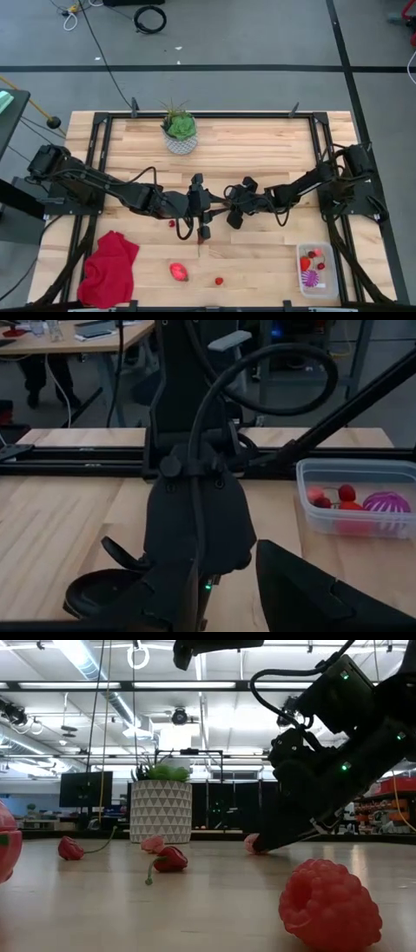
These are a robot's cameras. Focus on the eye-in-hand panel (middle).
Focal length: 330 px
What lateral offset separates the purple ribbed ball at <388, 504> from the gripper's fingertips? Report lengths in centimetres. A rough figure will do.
I'd say 23 centimetres to the right.
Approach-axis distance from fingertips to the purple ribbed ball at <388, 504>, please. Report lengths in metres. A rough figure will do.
Still 0.29 metres.
